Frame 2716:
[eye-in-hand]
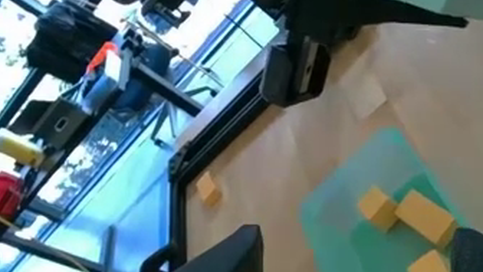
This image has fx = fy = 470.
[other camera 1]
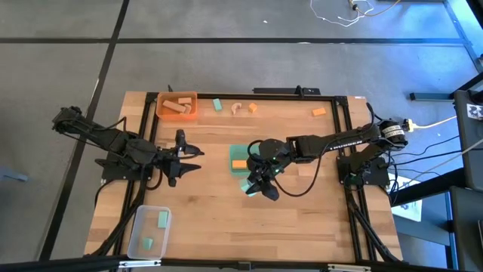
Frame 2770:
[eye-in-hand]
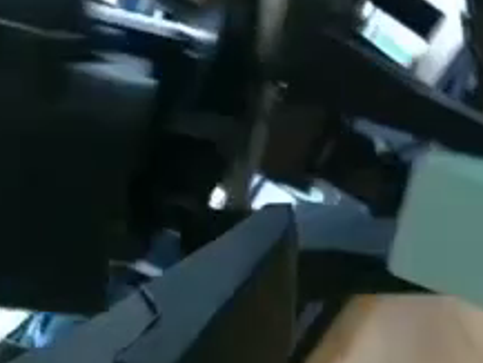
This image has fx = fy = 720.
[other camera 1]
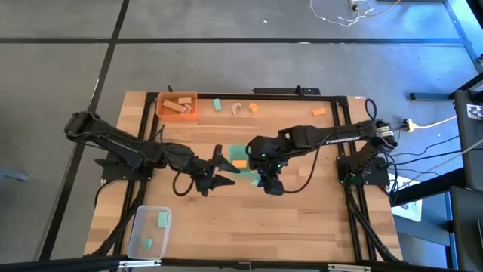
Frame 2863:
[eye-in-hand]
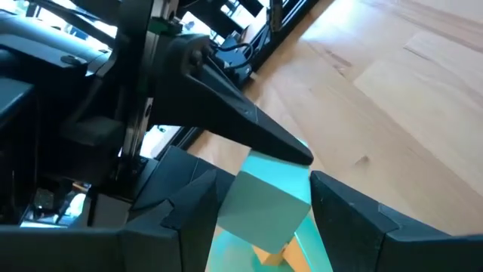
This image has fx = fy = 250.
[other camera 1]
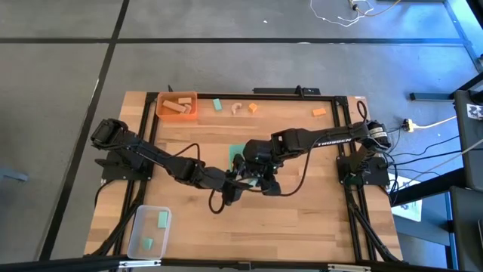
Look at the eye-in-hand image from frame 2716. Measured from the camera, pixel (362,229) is 46.8 centimeters away.
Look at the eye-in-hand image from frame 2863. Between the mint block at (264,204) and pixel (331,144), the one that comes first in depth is the mint block at (264,204).
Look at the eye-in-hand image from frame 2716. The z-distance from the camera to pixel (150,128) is 364.3 centimeters.
